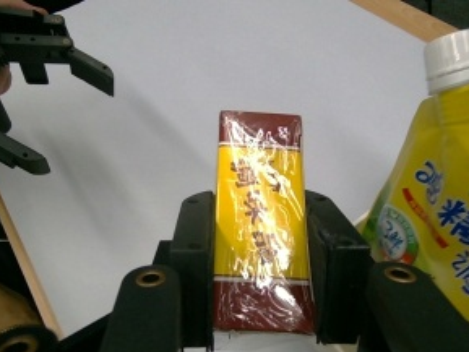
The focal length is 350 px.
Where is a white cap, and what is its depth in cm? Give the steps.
Location: (455, 59)
Endpoints: (445, 36), (460, 84)
Apparent size = √((460 − 445)² + (84 − 36)²) = 50 px
True size ≈ 2.0 cm
Distance = focal length × true size / apparent size = 350 × 2.0 / 50 = 14.0 cm
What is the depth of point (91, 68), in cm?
27.0
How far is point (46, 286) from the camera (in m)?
0.321
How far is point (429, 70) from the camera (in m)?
0.149
